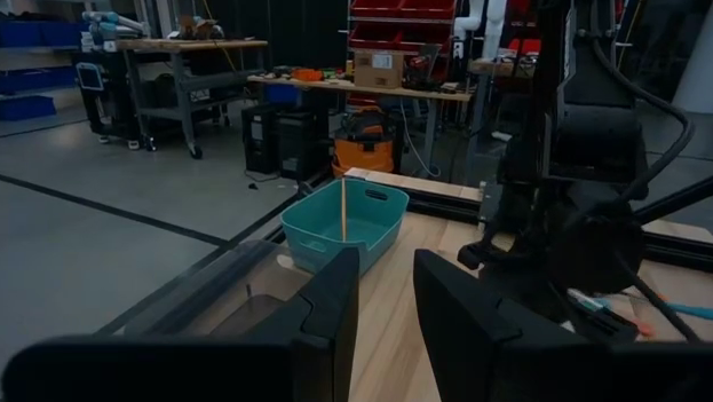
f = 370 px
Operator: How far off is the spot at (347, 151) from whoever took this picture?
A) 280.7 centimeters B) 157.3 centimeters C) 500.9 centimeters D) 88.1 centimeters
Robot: A
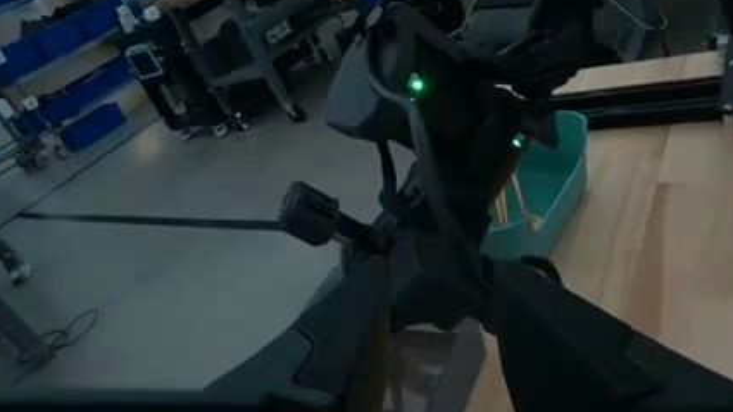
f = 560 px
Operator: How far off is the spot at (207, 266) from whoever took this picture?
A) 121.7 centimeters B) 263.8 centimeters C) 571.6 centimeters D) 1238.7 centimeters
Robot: B
